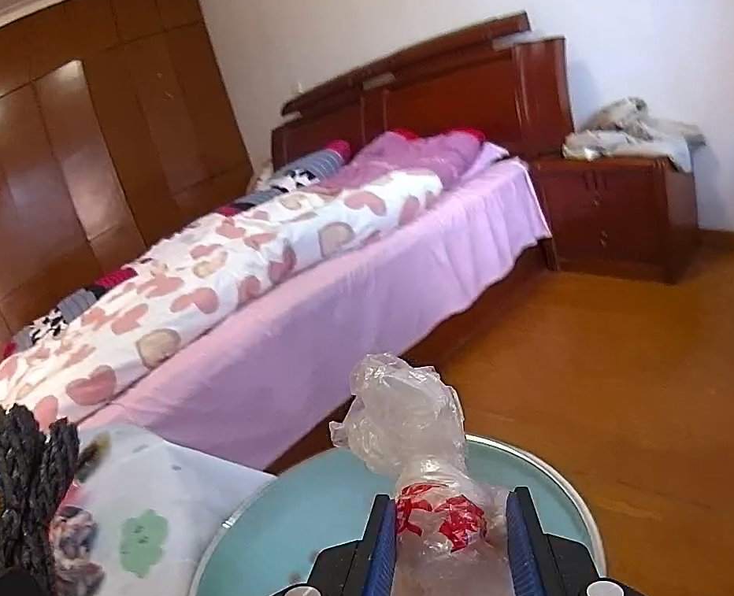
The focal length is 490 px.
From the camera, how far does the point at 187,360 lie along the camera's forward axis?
41.35 inches

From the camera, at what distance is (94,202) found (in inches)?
121.94

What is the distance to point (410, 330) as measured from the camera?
1421 millimetres

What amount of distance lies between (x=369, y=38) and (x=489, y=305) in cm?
177.8

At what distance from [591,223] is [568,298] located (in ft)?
1.010

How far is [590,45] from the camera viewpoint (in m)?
1.663

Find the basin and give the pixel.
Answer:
[264,561]

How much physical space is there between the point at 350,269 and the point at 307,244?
136 millimetres

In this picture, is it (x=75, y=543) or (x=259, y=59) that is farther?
(x=259, y=59)

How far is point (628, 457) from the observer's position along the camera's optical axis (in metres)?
0.916

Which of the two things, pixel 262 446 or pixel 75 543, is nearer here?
pixel 75 543

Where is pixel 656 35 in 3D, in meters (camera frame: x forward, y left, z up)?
(1.444, -1.035, 1.083)

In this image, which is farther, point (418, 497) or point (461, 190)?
point (461, 190)

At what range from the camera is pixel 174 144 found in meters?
3.467

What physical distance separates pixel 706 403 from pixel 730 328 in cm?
38.0

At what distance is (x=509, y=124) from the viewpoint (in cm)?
182.7

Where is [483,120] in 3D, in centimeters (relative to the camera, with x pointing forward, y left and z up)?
(191.6, -45.6, 75.8)

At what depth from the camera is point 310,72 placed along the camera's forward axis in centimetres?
294.3
